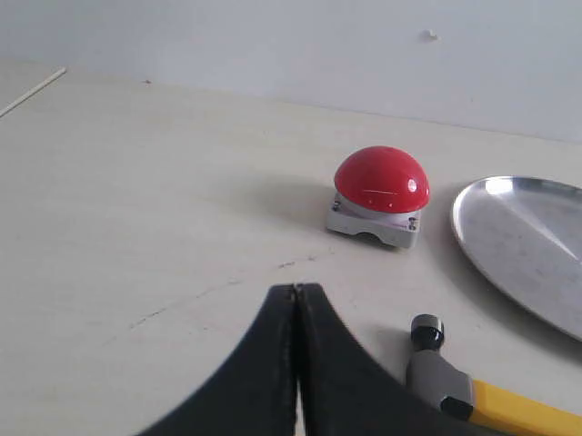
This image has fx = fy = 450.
Prompt: open gripper how much for the red button at (381, 193)?
Response: 9 centimetres

Prompt: Report the depth value at the faint scratch at (233, 283).
Response: 36 centimetres

Prompt: What's the as-the-crow-flies distance from the plate at (527, 246) to the red button at (381, 193)?
Response: 17 centimetres

